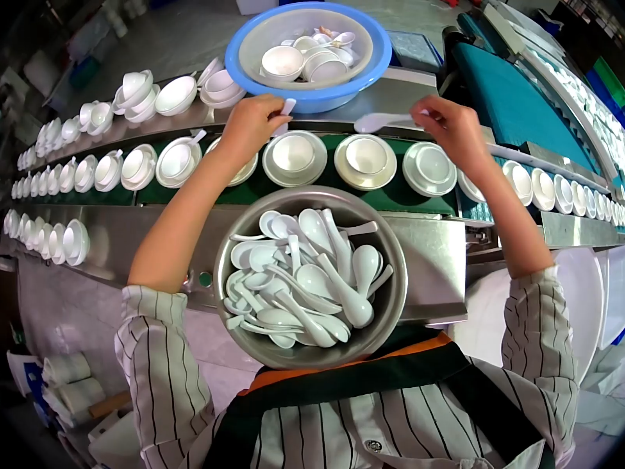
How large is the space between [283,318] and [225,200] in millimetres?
289

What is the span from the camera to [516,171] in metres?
0.39

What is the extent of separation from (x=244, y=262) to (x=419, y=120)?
0.31m

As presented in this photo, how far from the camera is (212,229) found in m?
0.52

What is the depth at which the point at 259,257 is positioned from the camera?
1.078 ft

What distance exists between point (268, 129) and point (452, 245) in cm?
37.3

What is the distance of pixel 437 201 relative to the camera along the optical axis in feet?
1.48

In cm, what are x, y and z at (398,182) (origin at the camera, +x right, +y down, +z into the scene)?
(21.3, -12.7, 56.1)

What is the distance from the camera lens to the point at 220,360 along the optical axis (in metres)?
1.24

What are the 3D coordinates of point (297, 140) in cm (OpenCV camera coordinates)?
(-3.0, -18.3, 44.4)

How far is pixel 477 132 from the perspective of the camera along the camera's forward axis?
21.3 cm

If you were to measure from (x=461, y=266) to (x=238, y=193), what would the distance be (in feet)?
1.51

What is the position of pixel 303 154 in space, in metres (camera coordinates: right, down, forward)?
(-0.019, -0.158, 0.456)

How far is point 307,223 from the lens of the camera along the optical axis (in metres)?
0.34

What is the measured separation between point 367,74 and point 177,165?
408 millimetres

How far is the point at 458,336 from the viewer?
96.0 cm

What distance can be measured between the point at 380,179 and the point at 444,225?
0.15m

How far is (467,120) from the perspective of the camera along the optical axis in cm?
21.1
